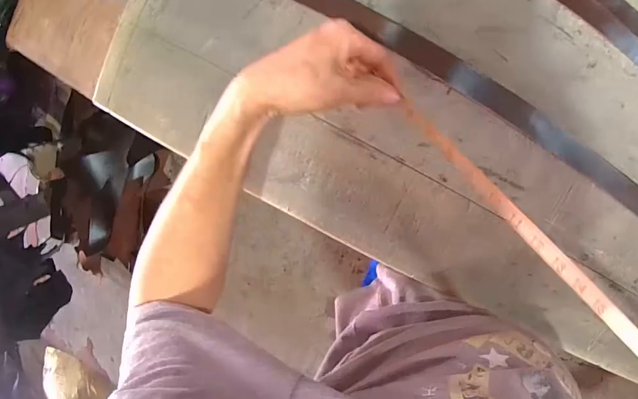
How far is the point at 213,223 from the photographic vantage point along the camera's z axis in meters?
0.341

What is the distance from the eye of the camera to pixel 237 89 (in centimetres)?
31.4

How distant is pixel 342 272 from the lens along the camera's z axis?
1.393 m

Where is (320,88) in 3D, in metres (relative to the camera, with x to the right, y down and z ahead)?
(-0.002, -0.087, 0.315)

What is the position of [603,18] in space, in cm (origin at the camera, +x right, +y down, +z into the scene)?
(31.2, -22.4, 35.0)

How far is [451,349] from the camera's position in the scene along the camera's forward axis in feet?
1.111

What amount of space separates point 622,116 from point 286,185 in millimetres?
415

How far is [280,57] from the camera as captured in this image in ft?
1.035

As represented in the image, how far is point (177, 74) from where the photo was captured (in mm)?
490

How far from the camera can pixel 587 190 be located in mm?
401

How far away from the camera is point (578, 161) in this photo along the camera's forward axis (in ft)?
1.304

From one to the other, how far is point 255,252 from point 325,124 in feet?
3.575

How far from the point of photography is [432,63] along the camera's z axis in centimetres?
41.2

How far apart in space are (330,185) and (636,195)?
0.382m

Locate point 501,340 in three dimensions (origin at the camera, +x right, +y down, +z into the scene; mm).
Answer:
(170, 137, 343)

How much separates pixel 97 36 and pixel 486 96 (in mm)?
580
